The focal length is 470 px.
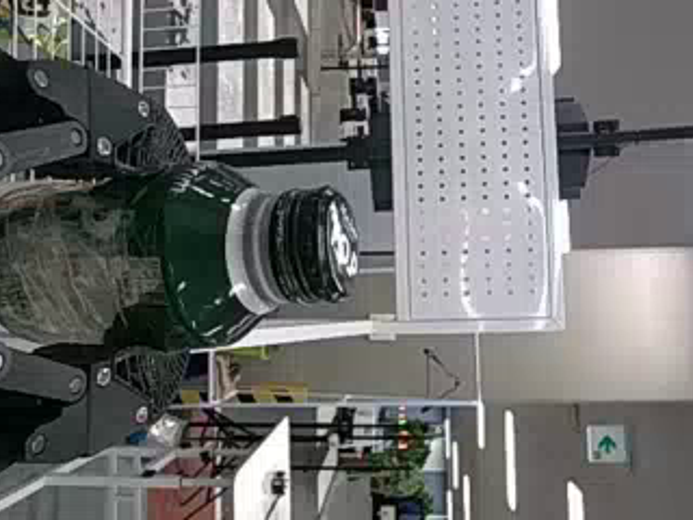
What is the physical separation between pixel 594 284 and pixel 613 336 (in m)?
0.242

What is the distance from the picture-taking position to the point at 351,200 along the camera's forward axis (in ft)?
7.521

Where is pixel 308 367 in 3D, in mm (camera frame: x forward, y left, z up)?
(2190, 176, -498)

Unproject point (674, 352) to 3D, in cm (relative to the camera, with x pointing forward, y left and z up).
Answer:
(201.5, -143.1, -40.2)

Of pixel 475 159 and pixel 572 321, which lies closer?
pixel 475 159

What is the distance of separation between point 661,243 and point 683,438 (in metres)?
0.982

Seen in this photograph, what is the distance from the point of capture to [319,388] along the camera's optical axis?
216.9 cm

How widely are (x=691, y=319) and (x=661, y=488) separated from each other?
1048 millimetres

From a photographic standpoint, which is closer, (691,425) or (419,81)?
(419,81)

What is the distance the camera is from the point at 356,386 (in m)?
2.143

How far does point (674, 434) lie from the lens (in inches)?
93.76

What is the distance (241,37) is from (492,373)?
10.379ft

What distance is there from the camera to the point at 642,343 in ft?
6.684

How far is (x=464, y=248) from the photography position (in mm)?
546

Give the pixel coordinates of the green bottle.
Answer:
[200,256]

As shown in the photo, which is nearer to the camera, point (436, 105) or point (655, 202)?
point (436, 105)

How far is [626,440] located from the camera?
2759mm

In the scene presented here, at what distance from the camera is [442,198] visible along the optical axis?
0.552 meters
